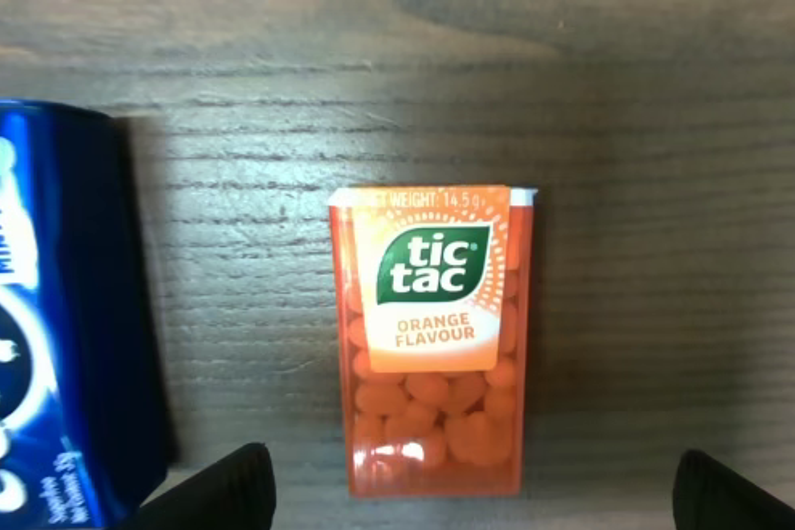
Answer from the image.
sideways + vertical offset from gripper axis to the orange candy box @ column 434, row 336 Left 6 mm; up 24 mm.
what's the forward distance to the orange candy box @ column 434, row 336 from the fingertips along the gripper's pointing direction About 13 mm.
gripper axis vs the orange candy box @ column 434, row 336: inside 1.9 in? yes
